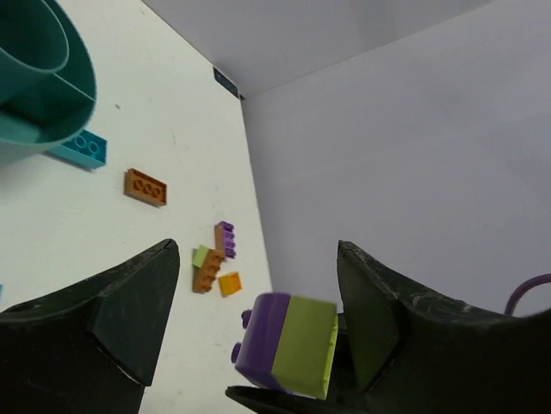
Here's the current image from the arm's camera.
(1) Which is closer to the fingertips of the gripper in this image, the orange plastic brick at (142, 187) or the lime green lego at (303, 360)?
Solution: The lime green lego.
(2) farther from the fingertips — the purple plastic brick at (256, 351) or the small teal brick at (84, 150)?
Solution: The small teal brick.
